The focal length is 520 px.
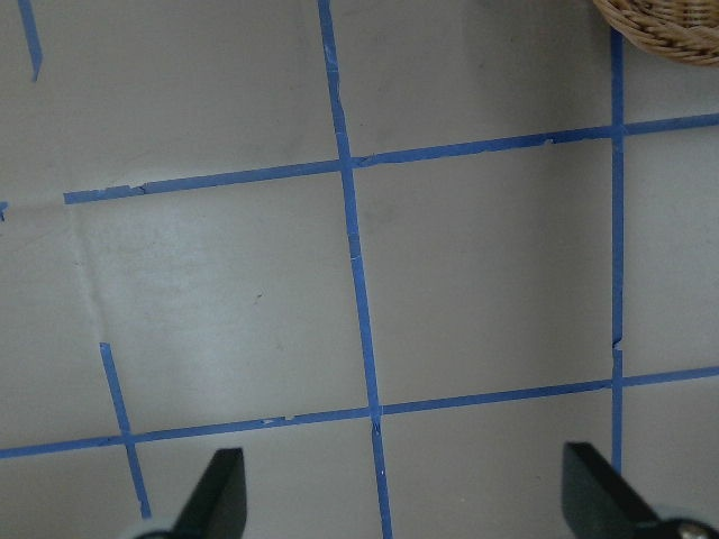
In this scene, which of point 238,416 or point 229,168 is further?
point 238,416

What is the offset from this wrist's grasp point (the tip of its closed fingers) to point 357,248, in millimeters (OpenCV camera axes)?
(-15, -76, 309)

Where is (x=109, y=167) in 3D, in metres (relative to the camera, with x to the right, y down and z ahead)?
(-0.218, -0.088, 0.450)

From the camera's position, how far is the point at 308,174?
0.453 m

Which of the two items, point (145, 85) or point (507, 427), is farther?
point (507, 427)

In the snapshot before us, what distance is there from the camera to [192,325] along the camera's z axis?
0.485m

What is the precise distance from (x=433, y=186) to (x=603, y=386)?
25.8cm

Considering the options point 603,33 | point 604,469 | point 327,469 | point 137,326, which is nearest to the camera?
point 604,469

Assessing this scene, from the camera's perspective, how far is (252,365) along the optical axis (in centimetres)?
49.6

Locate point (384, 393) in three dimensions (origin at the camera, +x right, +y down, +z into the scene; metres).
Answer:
(0.022, 0.120, 0.504)

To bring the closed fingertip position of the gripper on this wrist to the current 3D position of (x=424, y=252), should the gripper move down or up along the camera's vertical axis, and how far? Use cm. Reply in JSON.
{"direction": "up", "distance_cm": 7.3}

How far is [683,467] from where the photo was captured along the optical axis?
52.8cm

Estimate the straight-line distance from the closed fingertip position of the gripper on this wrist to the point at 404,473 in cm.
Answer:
39.6

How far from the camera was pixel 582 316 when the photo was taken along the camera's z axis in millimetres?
487

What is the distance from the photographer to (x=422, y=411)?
510 millimetres

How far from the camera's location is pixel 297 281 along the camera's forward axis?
47.6 cm

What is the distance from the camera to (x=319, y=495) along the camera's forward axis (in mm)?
531

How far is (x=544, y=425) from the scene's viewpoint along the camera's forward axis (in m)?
0.515

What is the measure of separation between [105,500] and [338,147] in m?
0.425

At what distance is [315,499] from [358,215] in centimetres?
29.4

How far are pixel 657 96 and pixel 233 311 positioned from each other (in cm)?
41.6

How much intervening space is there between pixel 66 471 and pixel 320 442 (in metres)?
0.257

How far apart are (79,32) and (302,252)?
0.839ft

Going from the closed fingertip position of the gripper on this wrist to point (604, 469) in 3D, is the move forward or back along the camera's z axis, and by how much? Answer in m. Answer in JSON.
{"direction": "back", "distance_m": 0.034}

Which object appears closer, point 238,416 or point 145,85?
point 145,85

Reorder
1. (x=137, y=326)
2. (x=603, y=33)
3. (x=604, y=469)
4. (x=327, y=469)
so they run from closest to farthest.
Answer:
(x=604, y=469), (x=603, y=33), (x=137, y=326), (x=327, y=469)

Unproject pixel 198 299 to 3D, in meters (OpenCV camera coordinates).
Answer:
(-0.150, 0.027, 0.479)
